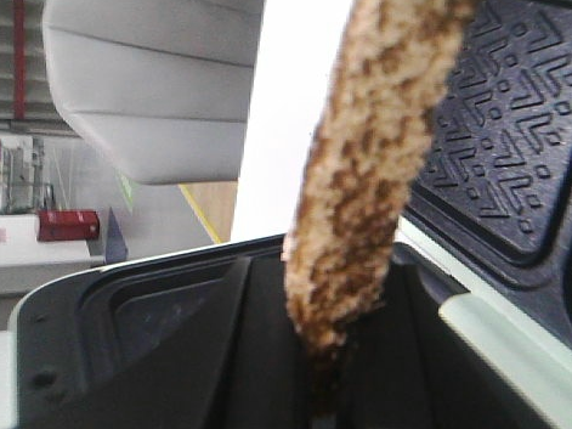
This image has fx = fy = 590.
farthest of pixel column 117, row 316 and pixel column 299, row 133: pixel column 299, row 133
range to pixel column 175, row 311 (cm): 26.8
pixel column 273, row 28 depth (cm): 60.7
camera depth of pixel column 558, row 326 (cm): 22.7
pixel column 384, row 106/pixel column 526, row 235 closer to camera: pixel column 384, row 106
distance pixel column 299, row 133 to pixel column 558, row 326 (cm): 35.8
